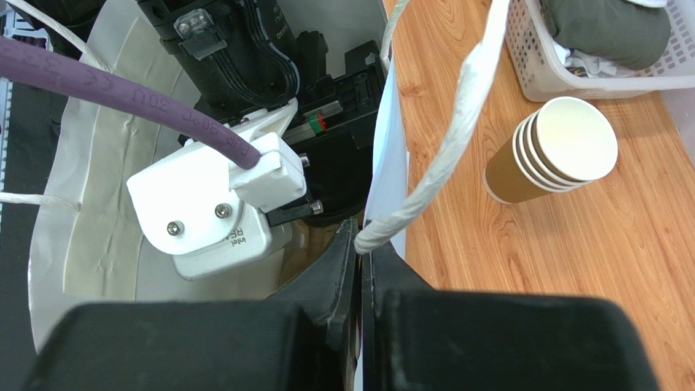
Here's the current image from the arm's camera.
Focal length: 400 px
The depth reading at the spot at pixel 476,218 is 474 millimetres.
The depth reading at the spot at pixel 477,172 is 494 millimetres.
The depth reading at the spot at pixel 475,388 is 30 millimetres.
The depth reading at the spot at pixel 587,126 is 378 millimetres.
